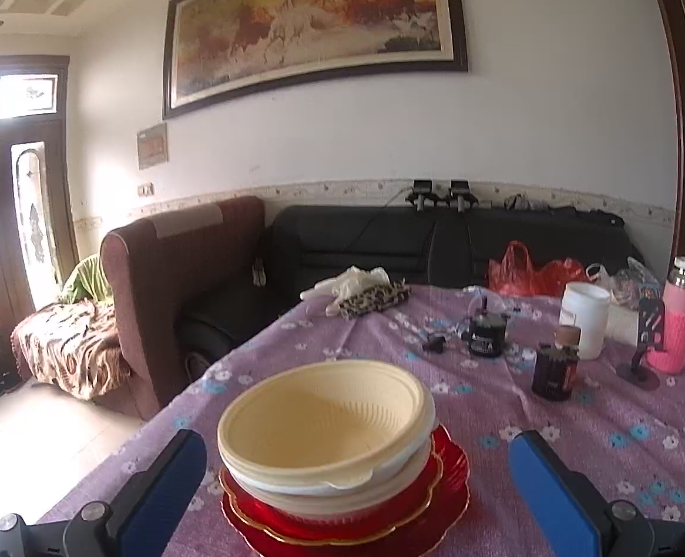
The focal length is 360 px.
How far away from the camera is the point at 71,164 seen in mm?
2501

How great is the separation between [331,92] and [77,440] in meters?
2.21

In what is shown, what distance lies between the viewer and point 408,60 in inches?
62.58

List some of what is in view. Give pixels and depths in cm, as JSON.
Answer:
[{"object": "desk", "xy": [625, 488], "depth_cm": 22.6}]

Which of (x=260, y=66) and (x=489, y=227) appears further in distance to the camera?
(x=260, y=66)

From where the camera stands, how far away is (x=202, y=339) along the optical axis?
4.551ft

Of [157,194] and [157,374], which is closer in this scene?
[157,374]

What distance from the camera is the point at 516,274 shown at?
3.779 feet

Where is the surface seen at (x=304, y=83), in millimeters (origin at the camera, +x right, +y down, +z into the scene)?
(-216, -1086, 1789)

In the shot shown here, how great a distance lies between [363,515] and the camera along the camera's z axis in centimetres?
17.6

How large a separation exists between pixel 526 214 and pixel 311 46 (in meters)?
1.44

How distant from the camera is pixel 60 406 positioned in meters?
1.53

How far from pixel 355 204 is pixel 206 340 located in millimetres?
1030

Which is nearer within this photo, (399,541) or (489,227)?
(399,541)

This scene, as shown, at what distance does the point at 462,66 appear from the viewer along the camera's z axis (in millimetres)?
1517

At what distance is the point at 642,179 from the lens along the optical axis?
4.452 ft

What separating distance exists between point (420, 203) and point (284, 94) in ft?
3.31

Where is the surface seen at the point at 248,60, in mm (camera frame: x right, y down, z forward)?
(-562, -1318, 1828)
